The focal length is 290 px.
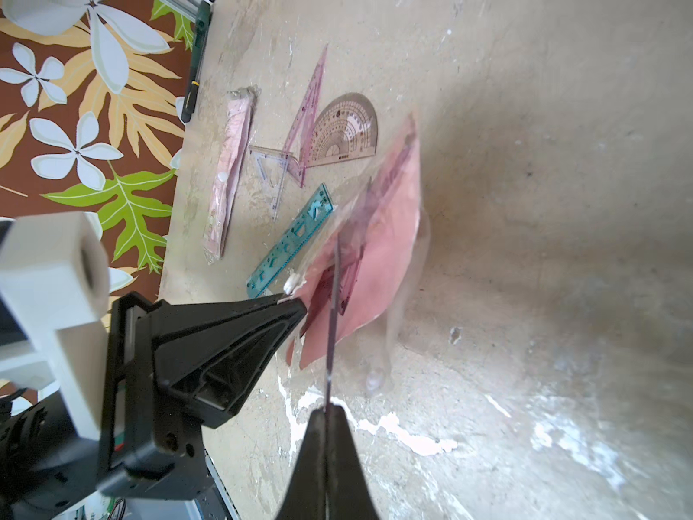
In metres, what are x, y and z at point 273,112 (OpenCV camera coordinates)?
(-0.090, -0.167, 0.347)

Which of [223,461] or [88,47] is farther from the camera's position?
[88,47]

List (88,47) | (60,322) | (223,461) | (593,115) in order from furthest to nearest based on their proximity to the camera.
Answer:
(88,47), (223,461), (593,115), (60,322)

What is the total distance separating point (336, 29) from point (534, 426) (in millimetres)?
323

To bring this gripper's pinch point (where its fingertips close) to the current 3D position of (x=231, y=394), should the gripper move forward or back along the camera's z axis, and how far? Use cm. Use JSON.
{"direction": "forward", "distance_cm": 7.1}

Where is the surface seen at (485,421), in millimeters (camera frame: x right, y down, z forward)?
(69, 76, 155)

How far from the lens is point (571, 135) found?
0.144m

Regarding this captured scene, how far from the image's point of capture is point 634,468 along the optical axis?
0.119 m

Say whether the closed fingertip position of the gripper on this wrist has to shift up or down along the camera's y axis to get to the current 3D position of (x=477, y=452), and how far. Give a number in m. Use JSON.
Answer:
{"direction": "down", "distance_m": 0.041}

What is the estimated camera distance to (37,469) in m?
0.130

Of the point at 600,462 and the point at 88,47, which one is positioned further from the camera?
the point at 88,47

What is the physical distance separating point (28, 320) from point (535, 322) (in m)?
0.199

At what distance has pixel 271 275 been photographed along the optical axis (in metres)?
0.308

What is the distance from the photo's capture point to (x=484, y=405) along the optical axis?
0.512 ft

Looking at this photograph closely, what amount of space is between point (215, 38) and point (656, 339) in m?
0.712

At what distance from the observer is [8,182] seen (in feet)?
1.590

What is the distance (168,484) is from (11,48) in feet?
2.491

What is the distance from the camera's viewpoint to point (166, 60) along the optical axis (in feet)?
2.089

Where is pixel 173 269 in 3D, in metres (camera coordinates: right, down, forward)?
(-0.358, 0.019, 0.574)

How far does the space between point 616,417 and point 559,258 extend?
61 millimetres

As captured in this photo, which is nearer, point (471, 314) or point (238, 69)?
point (471, 314)

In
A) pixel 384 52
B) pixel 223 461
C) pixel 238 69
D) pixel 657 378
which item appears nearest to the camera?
pixel 657 378

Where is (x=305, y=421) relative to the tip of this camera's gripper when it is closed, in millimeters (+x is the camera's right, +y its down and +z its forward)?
(-29, 79, 154)

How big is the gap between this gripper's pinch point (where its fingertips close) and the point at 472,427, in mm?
101

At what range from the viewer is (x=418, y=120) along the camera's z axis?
0.200m

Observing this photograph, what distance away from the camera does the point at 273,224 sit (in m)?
0.319
